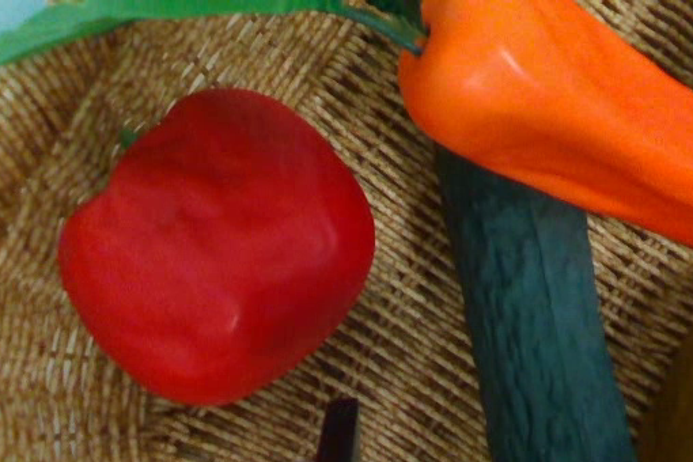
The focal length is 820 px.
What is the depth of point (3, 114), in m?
0.19
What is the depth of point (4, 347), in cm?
21.4
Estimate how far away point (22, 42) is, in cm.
17.9
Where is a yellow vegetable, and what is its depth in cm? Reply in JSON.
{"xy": [689, 421], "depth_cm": 22.1}
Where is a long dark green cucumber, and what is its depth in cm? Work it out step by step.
Position in the image: (540, 394)
Edge pixels: (475, 359), (604, 333)
Size in the image = √((604 - 475)² + (359 - 333)²) = 132 px
Actual size ≈ 3.4 cm
Distance from the camera = focal length · actual size / size in the image = 820 · 3.4 / 132 = 21.1 cm
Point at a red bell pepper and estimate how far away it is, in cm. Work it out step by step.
Position in the image: (214, 243)
Edge pixels: (116, 361), (325, 140)
Size in the image = √((325 - 116)² + (361 - 140)²) = 304 px
Actual size ≈ 7.6 cm
Distance from the camera = focal length · actual size / size in the image = 820 · 7.6 / 304 = 20.5 cm
